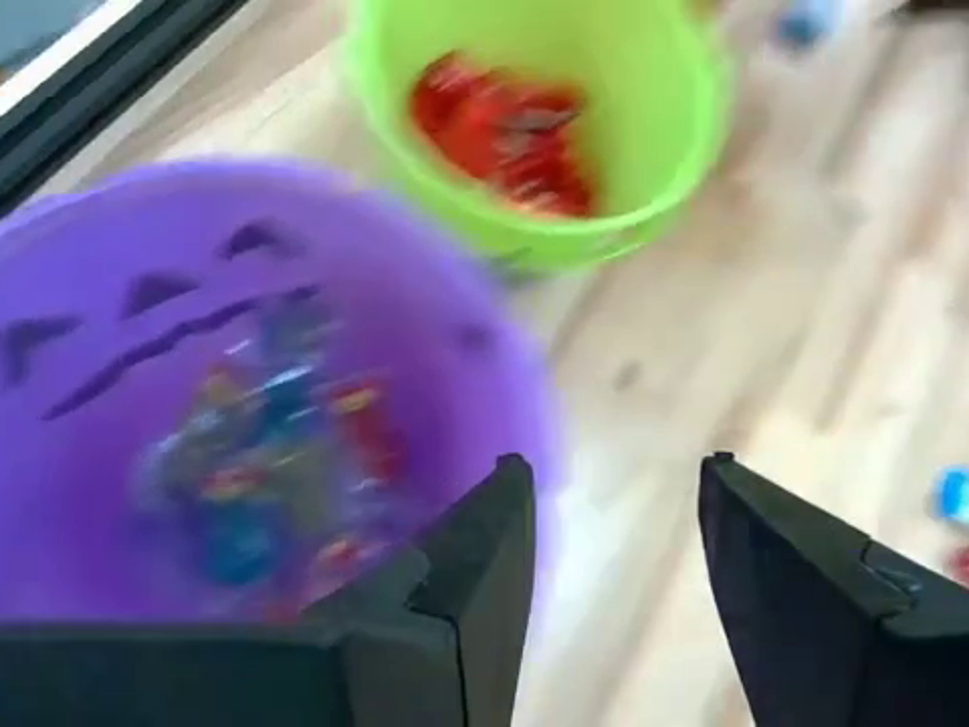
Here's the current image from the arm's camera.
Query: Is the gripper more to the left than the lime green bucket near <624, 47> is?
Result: yes
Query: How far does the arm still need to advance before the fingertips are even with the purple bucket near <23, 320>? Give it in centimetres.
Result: 8.7 cm
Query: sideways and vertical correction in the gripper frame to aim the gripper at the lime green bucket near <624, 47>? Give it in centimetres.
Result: 1.9 cm to the right, 9.4 cm up
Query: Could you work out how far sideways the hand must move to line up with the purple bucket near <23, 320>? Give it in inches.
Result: 6.6 in to the left
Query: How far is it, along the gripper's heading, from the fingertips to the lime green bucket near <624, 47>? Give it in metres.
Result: 0.245 m
